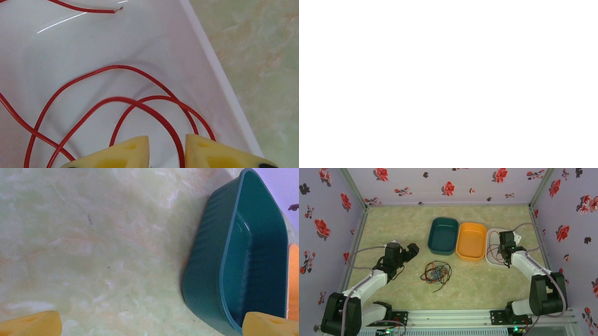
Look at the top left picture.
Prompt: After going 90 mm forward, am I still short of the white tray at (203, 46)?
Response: No.

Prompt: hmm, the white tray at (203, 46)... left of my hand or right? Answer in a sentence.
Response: The side of the gripper that the white tray at (203, 46) is on is the right.

